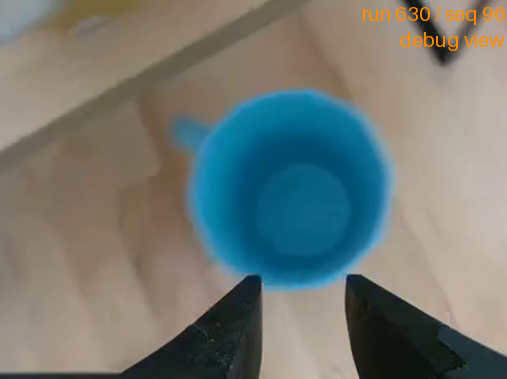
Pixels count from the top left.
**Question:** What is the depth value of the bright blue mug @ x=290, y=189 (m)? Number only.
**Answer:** 0.27

